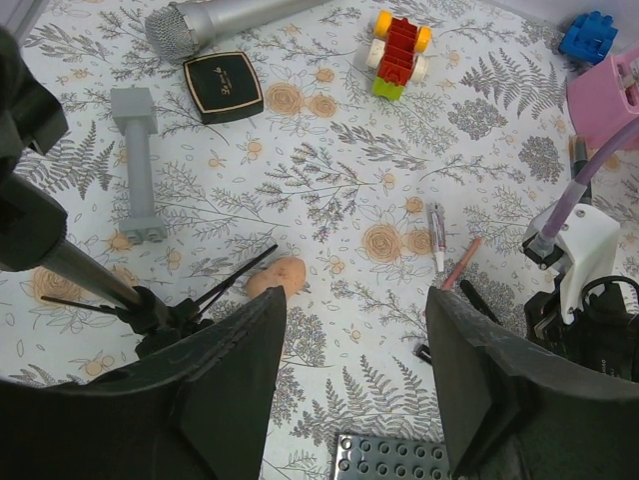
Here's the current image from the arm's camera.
required lateral move for the silver microphone - left
depth of the black compact - 416 mm
gripper advance to level with the silver microphone - 330 mm
sideways alignment to the black compact - 133 mm to the left
